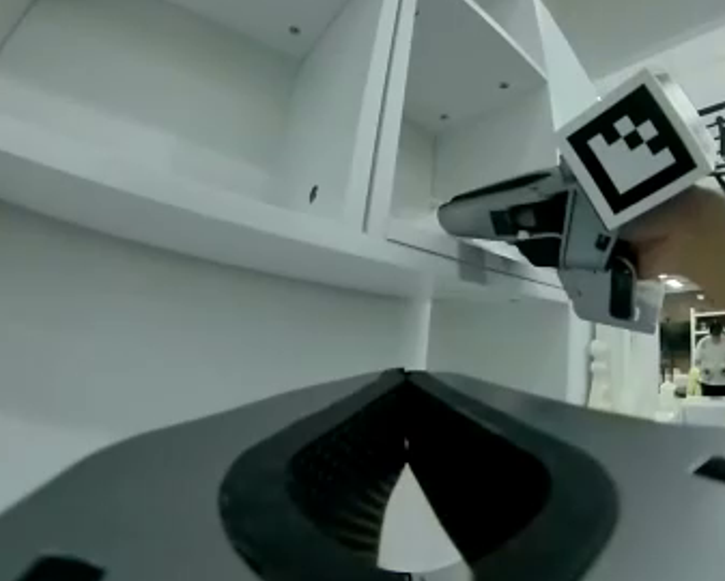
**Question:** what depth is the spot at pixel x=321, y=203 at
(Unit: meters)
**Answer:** 0.244 m

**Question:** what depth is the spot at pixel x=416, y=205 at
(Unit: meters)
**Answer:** 0.531 m

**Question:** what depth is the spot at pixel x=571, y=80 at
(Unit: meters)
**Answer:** 1.010 m

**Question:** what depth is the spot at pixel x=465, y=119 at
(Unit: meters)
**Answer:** 0.492 m

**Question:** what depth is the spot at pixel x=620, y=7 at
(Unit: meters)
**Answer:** 2.149 m

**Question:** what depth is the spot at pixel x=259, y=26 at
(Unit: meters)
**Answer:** 0.344 m

